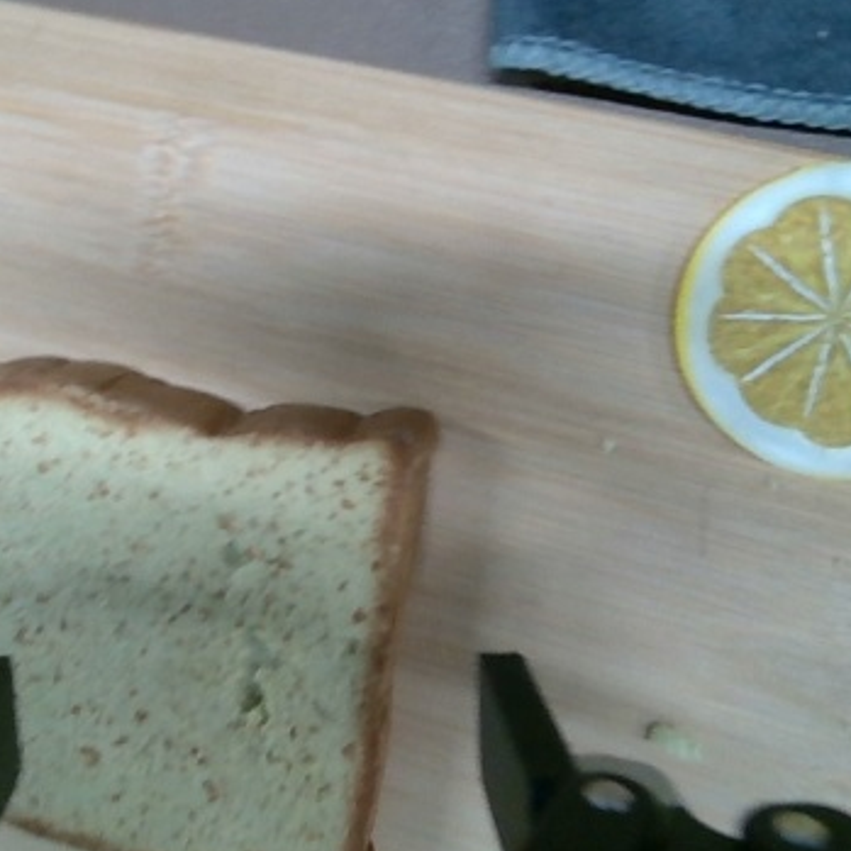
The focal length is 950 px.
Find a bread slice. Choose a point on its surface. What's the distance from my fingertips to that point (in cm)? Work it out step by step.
Where the fingertips would meet: at (248, 681), depth: about 16.4 cm
Bread slice: at (184, 564), depth: about 20.2 cm
Forward = object depth - fingertip depth = 20.2 - 16.4 = 3.8 cm
Right of the fingertips: about -1.6 cm
Down from the fingertips: about -1.1 cm
Straight-line distance = sqrt(forward^2 + right^2 + down^2) = sqrt(3.8^2 + (-1.6)^2 + (-1.1)^2) = 4.3 cm
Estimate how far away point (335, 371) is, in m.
0.204
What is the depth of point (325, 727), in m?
0.200
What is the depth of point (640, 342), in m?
0.186
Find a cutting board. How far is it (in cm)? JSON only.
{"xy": [259, 225], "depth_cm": 20.2}
